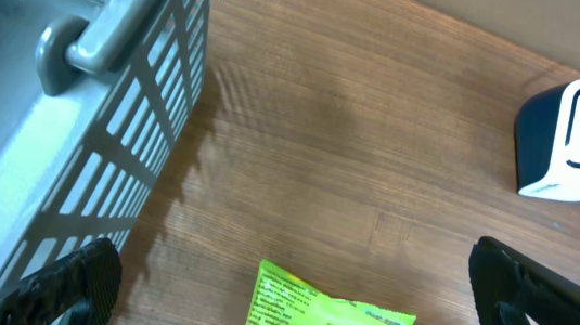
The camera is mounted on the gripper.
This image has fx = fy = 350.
Where does the grey plastic basket at x=73, y=126 sit, left or right, with respect to the gripper? Format: JSON
Answer:
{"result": "left"}
How far forward must the end effector still travel before its fingertips draw level with the white barcode scanner at x=576, y=119? Use meters. Format: JSON
Answer:
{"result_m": 0.257}
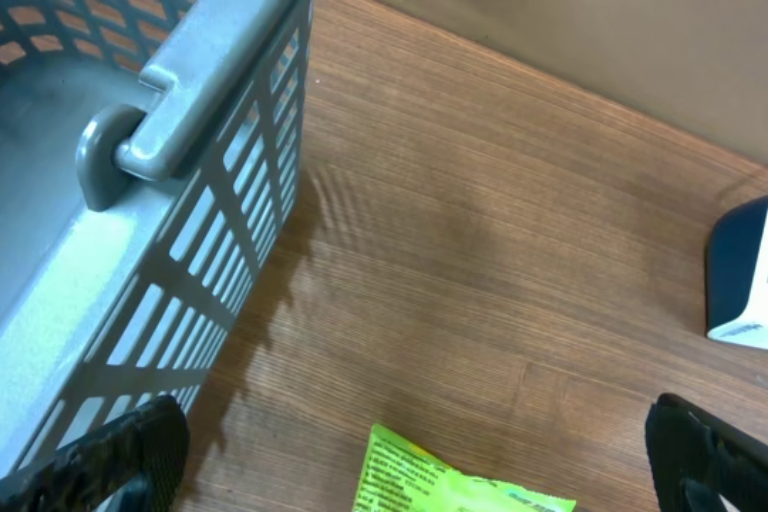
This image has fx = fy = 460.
How far forward must the end effector still travel before its fingertips draw level with the green packet at x=407, y=484? Use meters. Format: JSON
Answer:
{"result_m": 0.141}
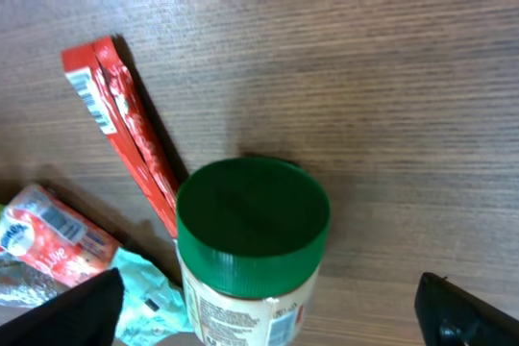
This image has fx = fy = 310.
How far forward must the end effector still travel before its fingertips draw level with the jar at x=254, y=205? Use meters. Format: JSON
Answer:
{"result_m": 0.041}
